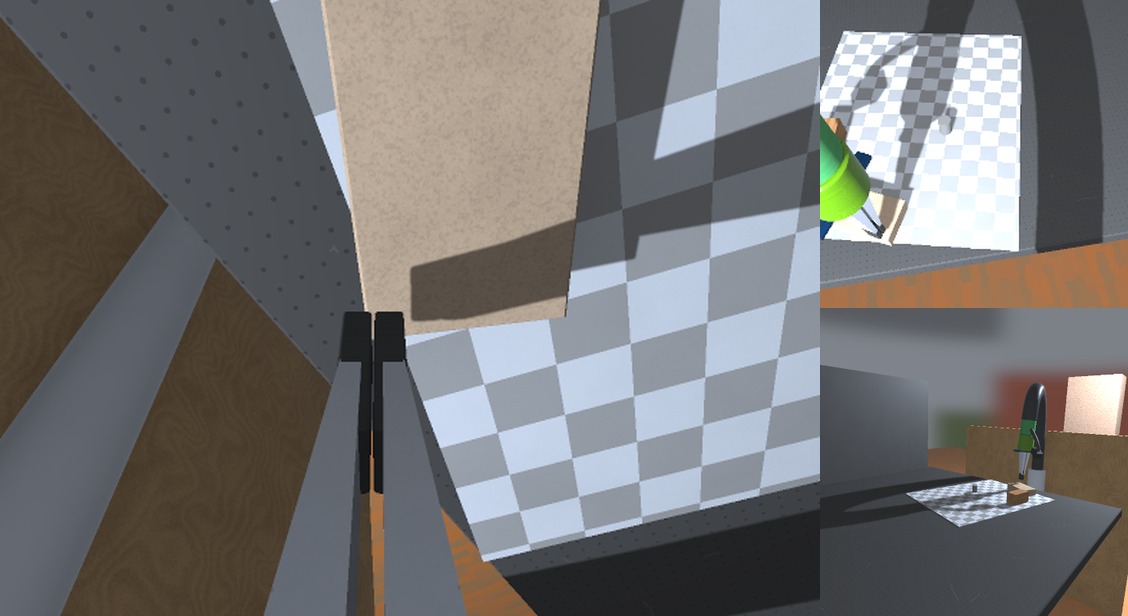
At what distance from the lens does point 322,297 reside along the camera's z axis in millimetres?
171

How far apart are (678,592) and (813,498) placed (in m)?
0.088

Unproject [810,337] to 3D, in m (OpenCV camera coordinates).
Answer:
(0.146, 0.011, 0.199)

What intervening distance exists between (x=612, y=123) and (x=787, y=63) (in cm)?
4.6

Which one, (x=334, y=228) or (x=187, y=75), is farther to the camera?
(x=334, y=228)

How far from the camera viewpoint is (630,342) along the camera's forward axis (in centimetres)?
19.1

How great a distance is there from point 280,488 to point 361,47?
649 millimetres

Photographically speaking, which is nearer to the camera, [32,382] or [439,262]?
[439,262]

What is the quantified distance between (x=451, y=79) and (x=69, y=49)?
0.092 meters

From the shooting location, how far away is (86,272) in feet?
1.775

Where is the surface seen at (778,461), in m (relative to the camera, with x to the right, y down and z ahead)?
(0.161, 0.067, 0.237)

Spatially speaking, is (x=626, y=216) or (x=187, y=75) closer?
(x=187, y=75)

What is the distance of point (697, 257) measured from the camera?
174mm

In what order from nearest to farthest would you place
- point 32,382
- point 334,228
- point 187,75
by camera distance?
point 187,75, point 334,228, point 32,382

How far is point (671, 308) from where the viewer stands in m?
0.185

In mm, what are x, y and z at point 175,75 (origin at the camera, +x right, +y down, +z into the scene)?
(-59, -58, 131)

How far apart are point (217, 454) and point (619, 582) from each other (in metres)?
0.451

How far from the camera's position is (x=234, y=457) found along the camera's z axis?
24.28 inches

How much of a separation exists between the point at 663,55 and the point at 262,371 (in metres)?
0.707

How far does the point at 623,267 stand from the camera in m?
0.174

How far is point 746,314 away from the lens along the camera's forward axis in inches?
7.47

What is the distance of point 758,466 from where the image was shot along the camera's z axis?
0.238 m

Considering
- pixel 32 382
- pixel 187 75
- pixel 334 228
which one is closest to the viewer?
pixel 187 75
